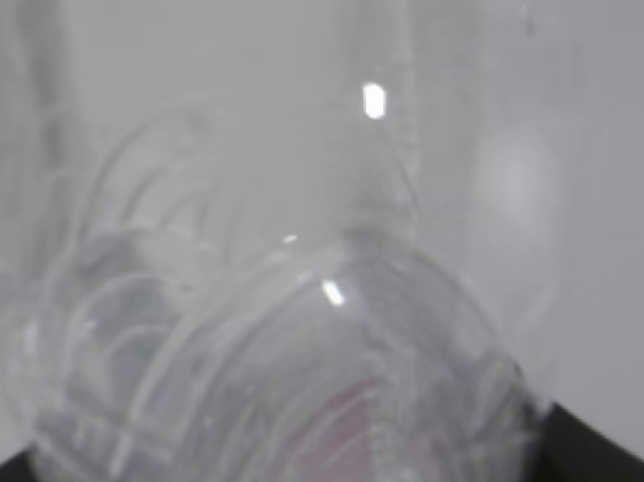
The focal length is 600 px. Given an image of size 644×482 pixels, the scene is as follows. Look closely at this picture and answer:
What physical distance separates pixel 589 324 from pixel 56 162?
28.4cm

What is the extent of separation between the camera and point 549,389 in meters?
0.341

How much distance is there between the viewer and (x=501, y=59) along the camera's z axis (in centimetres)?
34.7

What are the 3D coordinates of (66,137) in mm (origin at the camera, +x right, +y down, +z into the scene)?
(-114, -46, 269)

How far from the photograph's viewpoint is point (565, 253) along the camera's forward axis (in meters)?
0.338

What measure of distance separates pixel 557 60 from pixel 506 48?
2.9cm

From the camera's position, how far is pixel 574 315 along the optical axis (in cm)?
33.7

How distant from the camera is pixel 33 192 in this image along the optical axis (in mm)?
266

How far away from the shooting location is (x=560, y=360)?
339 millimetres

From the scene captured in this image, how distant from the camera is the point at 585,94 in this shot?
33.5cm

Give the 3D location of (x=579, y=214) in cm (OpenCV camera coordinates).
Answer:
(14.3, -1.5, 33.5)

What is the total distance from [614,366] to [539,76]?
16.5cm

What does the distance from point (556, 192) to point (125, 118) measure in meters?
0.232

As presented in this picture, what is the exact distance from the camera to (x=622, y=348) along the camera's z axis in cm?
32.5

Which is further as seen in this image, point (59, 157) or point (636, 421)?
point (636, 421)

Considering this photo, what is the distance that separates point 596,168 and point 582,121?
27 millimetres

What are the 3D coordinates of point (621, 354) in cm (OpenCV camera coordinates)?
(16.0, 6.1, 32.5)

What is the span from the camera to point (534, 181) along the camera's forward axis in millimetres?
338

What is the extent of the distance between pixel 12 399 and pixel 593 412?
0.958 feet
